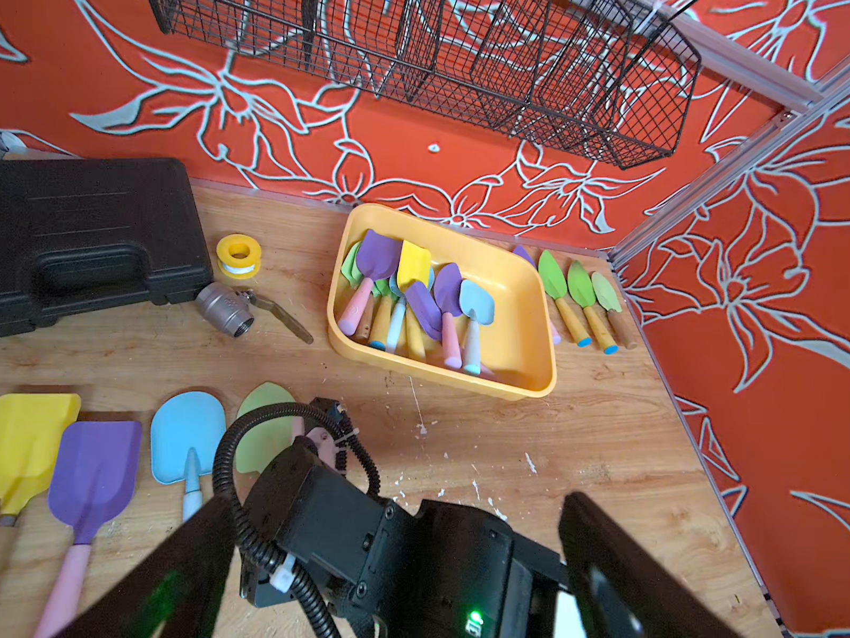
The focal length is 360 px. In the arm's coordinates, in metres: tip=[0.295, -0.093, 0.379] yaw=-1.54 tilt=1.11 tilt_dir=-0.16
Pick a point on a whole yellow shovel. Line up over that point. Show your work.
Whole yellow shovel: at (23, 441)
Where the gripper would land: (277, 556)
Offset right in the image: about -0.251 m
Offset up in the image: about 0.085 m
Image right, in the arm's axes = (cos(yaw), sin(yaw)) = (cos(-1.54), sin(-1.54)) = (0.031, -1.000)
Image up, in the arm's axes = (-sin(yaw), cos(yaw)) = (1.000, 0.031)
Move = offset right * image right + offset up * image up = -0.251 * (0.031, -1.000) + 0.085 * (1.000, 0.031) = (0.077, 0.254) m
Target = tip + move = (0.295, -0.093) + (0.077, 0.254) = (0.372, 0.161) m
Length of the move = sqrt(0.077^2 + 0.254^2) = 0.265 m
Lined up already (within 0.02 m)? 0.265 >= 0.02, so no
